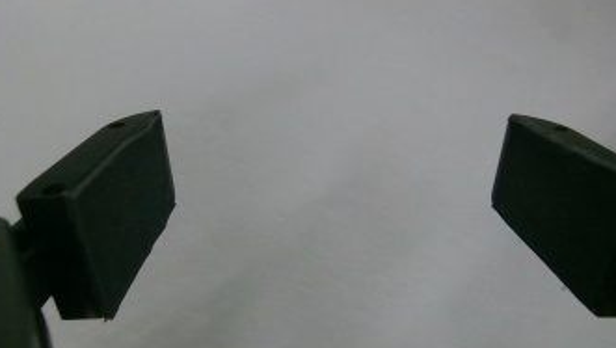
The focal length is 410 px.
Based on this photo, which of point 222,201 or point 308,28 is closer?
point 222,201

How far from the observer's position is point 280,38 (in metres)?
0.213

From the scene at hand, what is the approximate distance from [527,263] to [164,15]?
21.1 centimetres

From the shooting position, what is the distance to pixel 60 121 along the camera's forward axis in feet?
0.580

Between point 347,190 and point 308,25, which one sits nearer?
point 347,190

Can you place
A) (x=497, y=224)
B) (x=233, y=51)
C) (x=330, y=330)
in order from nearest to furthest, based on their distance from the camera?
(x=330, y=330)
(x=497, y=224)
(x=233, y=51)

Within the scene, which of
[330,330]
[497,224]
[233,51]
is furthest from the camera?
[233,51]

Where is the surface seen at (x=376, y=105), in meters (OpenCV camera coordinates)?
(0.034, -0.033, 0.197)

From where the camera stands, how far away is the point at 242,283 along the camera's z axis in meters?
0.151

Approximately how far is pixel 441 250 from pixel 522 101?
9.8cm

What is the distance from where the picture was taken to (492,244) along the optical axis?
167mm

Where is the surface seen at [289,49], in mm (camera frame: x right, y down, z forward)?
(-10, -65, 209)

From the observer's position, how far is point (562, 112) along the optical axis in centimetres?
20.5

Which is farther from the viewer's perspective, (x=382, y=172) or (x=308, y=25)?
(x=308, y=25)

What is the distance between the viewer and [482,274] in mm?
160

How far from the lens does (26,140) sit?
0.171 meters

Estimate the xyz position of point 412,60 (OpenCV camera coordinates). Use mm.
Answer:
(55, -60, 213)

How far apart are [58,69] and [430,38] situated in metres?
0.190

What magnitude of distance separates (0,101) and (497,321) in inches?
8.98

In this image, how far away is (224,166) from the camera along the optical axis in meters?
0.173

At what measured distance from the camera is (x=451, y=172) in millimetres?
182

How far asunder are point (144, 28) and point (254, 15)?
0.188ft
